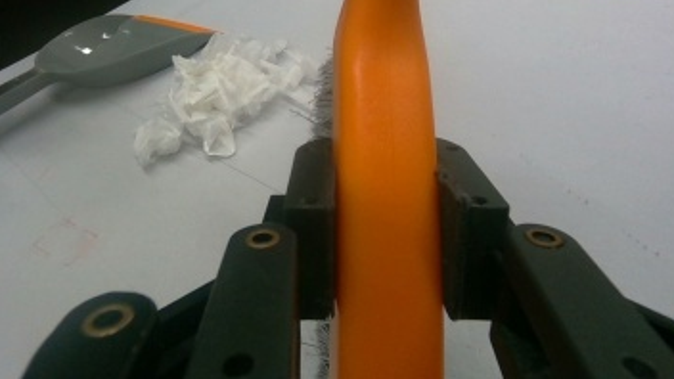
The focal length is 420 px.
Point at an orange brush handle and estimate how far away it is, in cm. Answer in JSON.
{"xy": [389, 284], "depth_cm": 8.1}
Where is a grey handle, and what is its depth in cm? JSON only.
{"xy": [4, 96], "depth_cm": 38.2}
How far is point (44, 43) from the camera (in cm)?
56.1
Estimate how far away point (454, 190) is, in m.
0.08
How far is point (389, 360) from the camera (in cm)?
7.9
